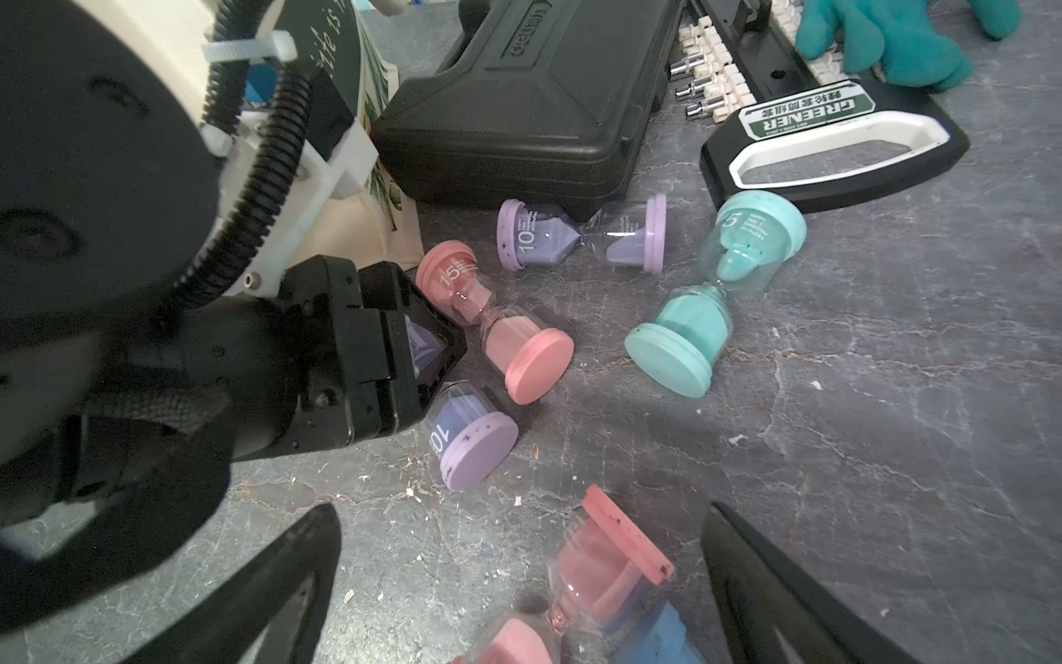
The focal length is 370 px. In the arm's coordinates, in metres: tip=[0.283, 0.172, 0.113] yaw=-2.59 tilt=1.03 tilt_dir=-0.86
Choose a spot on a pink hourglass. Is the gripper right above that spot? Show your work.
Pink hourglass: at (499, 328)
Spot straight below the gripper: (568, 545)
Gap right in the image: about -0.035 m
Gap up in the image: about 0.104 m
Image right, in the arm's axes = (cos(yaw), sin(yaw)) = (cos(-2.59), sin(-2.59)) = (-0.852, -0.524)
Image up, in the arm's axes = (-sin(yaw), cos(yaw)) = (0.524, -0.852)
Move = gap right * image right + gap up * image up = -0.035 * (-0.852, -0.524) + 0.104 * (0.524, -0.852) = (0.084, -0.070) m
Goal = tip + move = (0.283, 0.172) + (0.084, -0.070) = (0.367, 0.102) m
Distance to move = sqrt(0.084^2 + (-0.070)^2) = 0.109 m
Lined up (within 0.02 m)? 0.109 >= 0.02, so no
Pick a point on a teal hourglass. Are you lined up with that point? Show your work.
Teal hourglass: at (712, 294)
Spot straight below the gripper: (568, 545)
Gap right in the image: about 0.078 m
Gap up in the image: about 0.102 m
Image right, in the arm's axes = (cos(yaw), sin(yaw)) = (cos(-2.59), sin(-2.59)) = (-0.852, -0.524)
Image up, in the arm's axes = (-sin(yaw), cos(yaw)) = (0.524, -0.852)
Move = gap right * image right + gap up * image up = 0.078 * (-0.852, -0.524) + 0.102 * (0.524, -0.852) = (-0.013, -0.128) m
Goal = tip + move = (0.283, 0.172) + (-0.013, -0.128) = (0.270, 0.044) m
Distance to move = sqrt((-0.013)^2 + (-0.128)^2) = 0.129 m
Lined up (within 0.02 m)? 0.129 >= 0.02, so no
